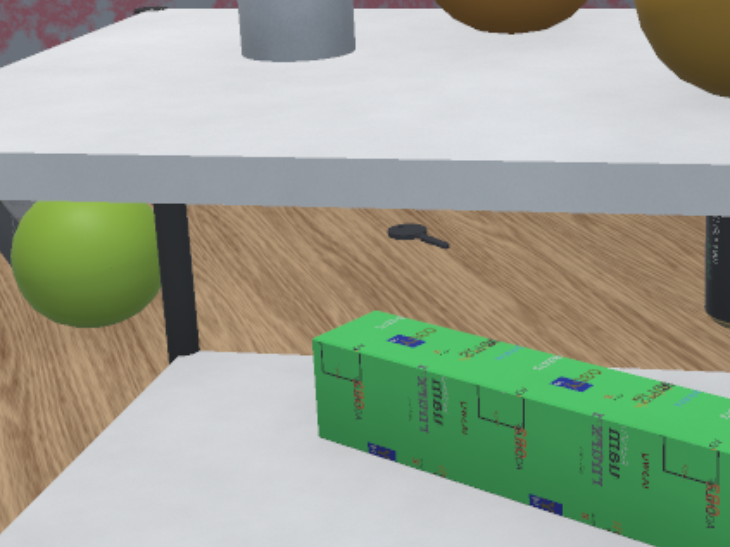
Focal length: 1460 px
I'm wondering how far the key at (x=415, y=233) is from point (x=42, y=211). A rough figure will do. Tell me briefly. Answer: The distance of point (x=42, y=211) from the key at (x=415, y=233) is about 10 inches.
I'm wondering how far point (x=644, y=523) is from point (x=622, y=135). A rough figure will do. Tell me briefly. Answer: The distance of point (x=622, y=135) from point (x=644, y=523) is about 7 inches.
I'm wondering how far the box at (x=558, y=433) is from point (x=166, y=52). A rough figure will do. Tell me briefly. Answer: The distance of point (x=166, y=52) from the box at (x=558, y=433) is about 8 inches.
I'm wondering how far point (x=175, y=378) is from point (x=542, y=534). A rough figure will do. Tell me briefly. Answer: The distance of point (x=542, y=534) from point (x=175, y=378) is about 9 inches.
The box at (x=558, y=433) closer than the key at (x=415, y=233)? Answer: yes
